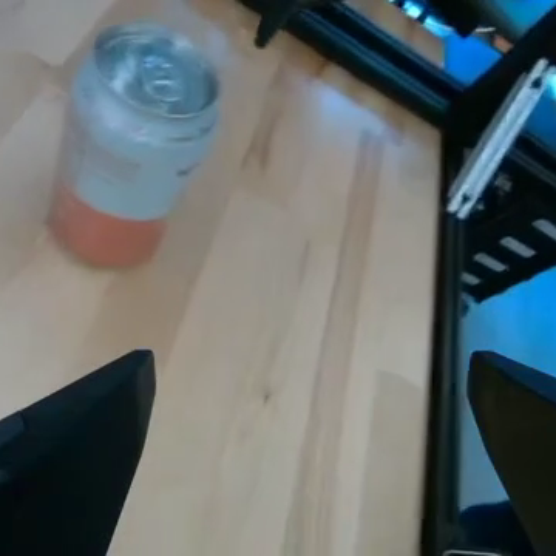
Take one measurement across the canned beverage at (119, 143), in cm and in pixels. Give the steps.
Physical span ≈ 6.2 cm
Edges: (65, 134), (202, 157)
Span in the image = √((202 − 65)² + (157 − 134)²) = 139 px
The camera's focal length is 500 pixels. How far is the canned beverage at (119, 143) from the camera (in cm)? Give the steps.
Distance = focal length × physical span / span in the image = 500 × 6.2 / 139 = 22.3 cm
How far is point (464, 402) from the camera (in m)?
0.37
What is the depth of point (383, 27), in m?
0.56
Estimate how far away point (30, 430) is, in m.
0.07
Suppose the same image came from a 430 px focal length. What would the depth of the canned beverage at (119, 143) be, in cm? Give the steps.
Distance = focal length × physical span / span in the image = 430 × 6.2 / 139 = 19.2 cm
